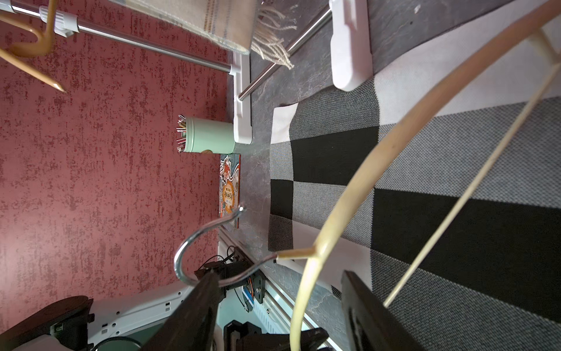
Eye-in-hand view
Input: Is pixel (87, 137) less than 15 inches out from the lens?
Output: No.
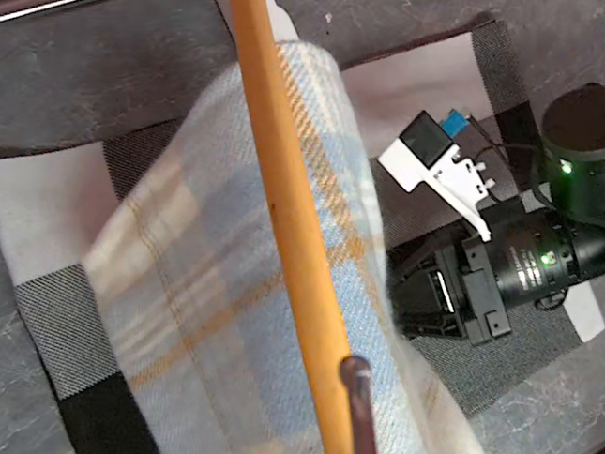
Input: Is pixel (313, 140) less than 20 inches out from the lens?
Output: Yes.
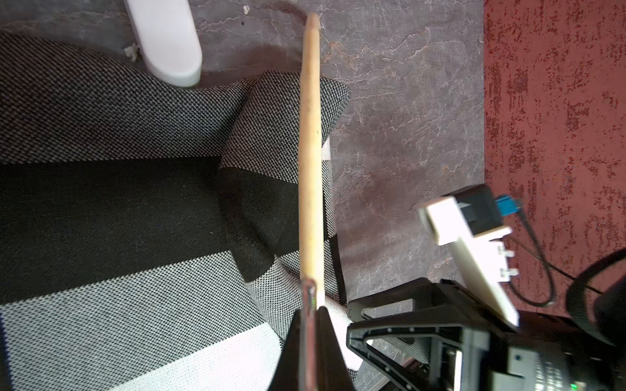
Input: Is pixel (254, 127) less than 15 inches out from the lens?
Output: Yes.
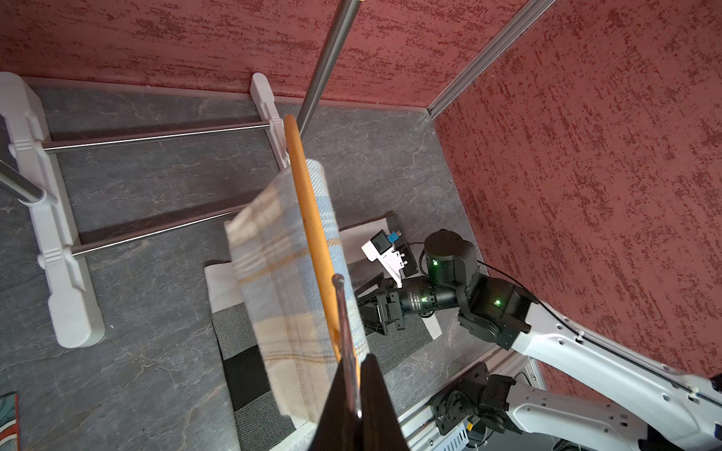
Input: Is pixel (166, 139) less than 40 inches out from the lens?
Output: Yes.
